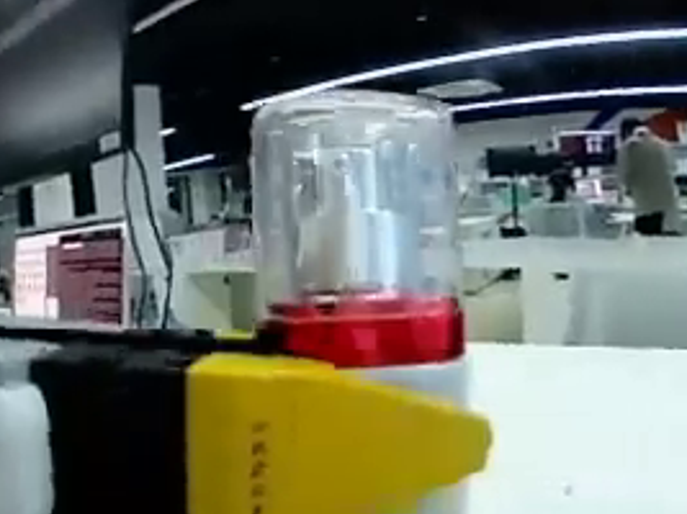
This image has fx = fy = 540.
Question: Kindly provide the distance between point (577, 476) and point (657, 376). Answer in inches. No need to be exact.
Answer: 16 in.

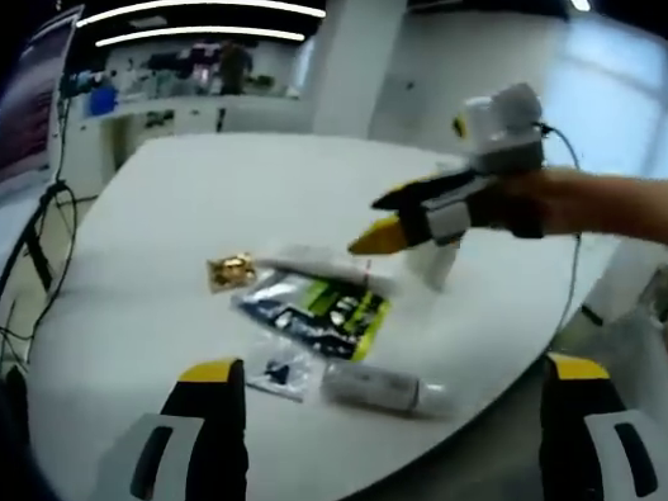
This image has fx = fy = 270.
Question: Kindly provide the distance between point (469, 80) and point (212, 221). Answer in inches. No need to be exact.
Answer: 113 in.

